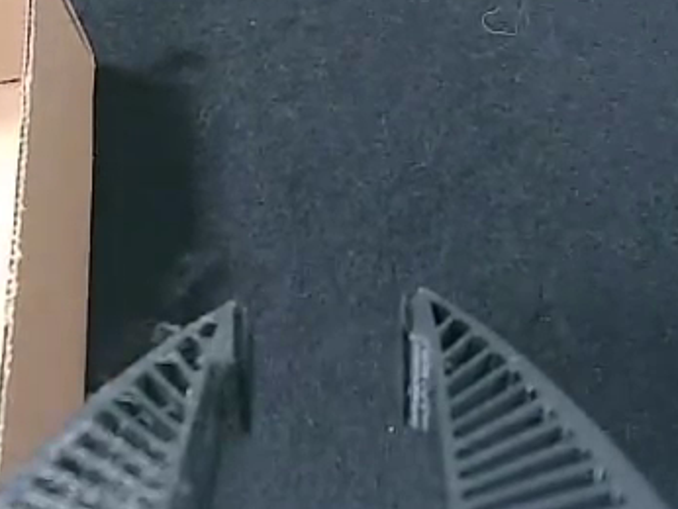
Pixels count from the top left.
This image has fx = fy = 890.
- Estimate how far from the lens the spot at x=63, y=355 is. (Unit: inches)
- Maybe 8.0in.
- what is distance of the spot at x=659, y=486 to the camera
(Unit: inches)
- Looks like 7.6in.
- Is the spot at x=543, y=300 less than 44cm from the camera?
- Yes.
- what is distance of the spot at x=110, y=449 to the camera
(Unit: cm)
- 10.1cm or so.
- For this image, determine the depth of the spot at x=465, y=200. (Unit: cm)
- The depth is 22.9cm.
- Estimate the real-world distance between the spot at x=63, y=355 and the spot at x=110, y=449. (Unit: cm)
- That's roughly 10.8cm.
